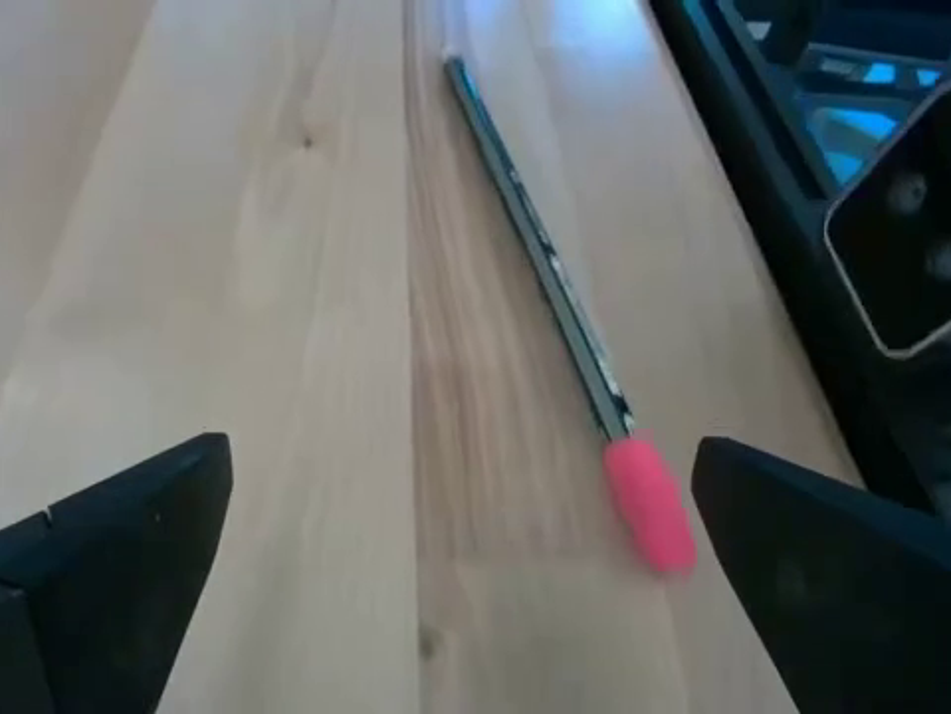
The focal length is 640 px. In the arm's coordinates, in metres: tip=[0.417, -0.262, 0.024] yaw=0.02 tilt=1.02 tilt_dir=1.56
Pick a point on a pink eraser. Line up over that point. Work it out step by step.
Pink eraser: pixel (640, 482)
Spot straight below the gripper: (448, 533)
Offset right in the image ≈ 0.037 m
Offset up in the image ≈ 0.006 m
Image right, in the arm's axes = (cos(yaw), sin(yaw)) = (cos(0.02), sin(0.02)) = (1.000, 0.020)
Image up, in the arm's axes = (-sin(yaw), cos(yaw)) = (-0.020, 1.000)
Move = offset right × image right + offset up × image up = 0.037 × (1.000, 0.020) + 0.006 × (-0.020, 1.000) = (0.037, 0.007) m
Target = tip + move = (0.417, -0.262) + (0.037, 0.007) = (0.454, -0.255) m
Distance to move = √(0.037² + 0.007²) = 0.038 m
Lined up before moving (within 0.02 m)? 0.038 ≥ 0.02, so no
